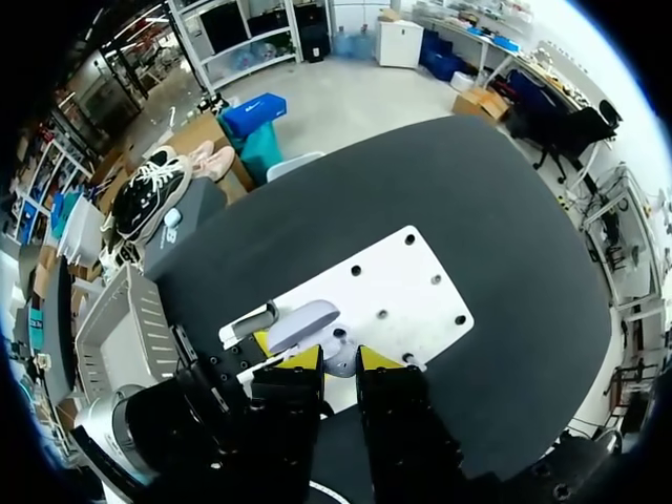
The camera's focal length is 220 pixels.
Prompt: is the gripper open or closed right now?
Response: it's mostly closed, with just a narrow gap between the yellow-tipped fingers.

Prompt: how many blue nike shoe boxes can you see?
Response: just one

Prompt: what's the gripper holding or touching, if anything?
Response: a rounded, pale lilac object

Prompt: Taking 260 millimetres as the threshold, is the case near <310, 324> beyond it from the camera? Format: JSON
Response: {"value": false}

